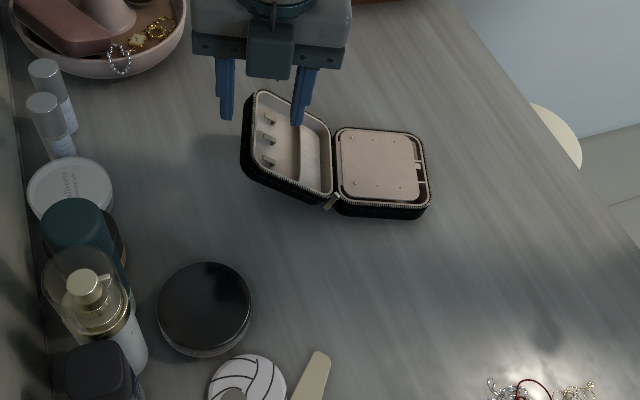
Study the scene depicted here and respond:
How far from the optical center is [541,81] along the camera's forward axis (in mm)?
1327

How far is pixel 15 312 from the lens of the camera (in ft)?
1.16

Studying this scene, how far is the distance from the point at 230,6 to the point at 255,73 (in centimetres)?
4.7

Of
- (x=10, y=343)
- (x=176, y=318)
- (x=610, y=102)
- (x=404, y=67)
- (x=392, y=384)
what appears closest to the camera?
(x=10, y=343)

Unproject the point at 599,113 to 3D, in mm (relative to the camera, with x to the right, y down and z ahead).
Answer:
(893, -276, 1646)

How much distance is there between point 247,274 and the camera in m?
0.48

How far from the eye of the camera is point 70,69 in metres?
0.55

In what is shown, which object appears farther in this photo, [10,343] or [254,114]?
[254,114]

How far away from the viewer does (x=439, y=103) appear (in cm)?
64.2

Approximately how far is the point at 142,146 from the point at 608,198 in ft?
5.12

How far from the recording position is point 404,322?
1.569ft

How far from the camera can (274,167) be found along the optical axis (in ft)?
1.62

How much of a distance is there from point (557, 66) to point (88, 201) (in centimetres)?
126.9

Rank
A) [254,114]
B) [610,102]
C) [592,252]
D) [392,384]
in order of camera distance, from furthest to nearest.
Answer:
1. [610,102]
2. [592,252]
3. [254,114]
4. [392,384]

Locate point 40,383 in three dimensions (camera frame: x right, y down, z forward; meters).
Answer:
(-0.202, 0.133, 0.372)

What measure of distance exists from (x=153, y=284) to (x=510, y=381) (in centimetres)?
33.2

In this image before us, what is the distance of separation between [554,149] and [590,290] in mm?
186

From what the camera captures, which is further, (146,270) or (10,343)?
(146,270)

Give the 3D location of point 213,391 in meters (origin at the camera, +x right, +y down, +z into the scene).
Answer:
(-0.085, 0.153, 0.411)

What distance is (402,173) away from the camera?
21.02 inches

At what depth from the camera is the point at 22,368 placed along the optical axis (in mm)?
338

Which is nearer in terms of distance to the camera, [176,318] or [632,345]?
[176,318]

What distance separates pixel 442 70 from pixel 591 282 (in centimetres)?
31.6
